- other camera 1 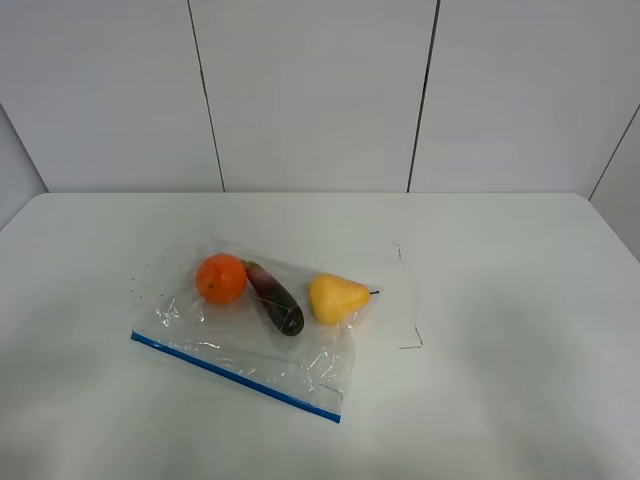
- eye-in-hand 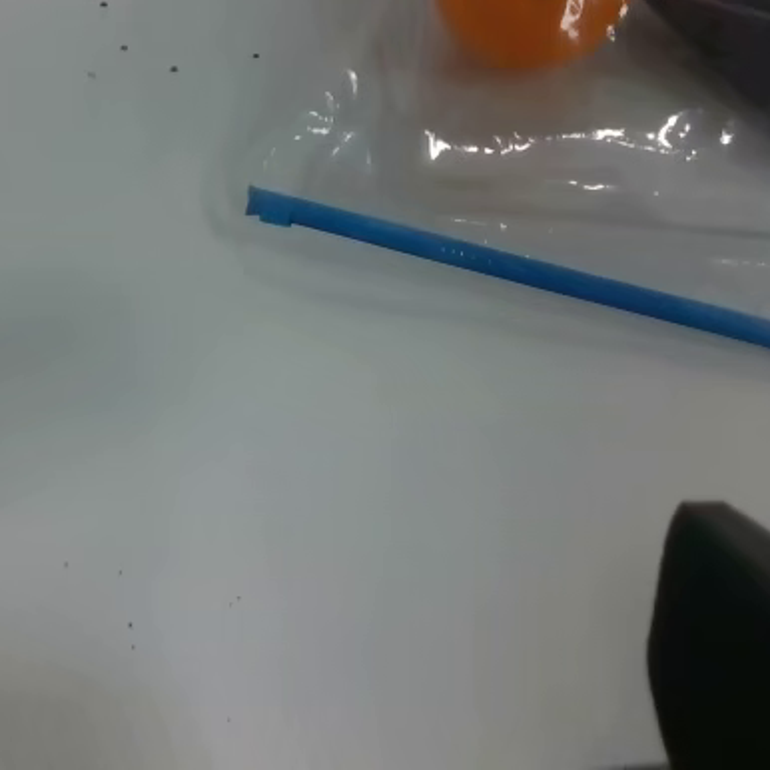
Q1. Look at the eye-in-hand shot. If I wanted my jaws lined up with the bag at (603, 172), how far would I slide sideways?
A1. Right 124 mm.

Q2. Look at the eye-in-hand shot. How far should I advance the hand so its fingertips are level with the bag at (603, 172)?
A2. 316 mm.

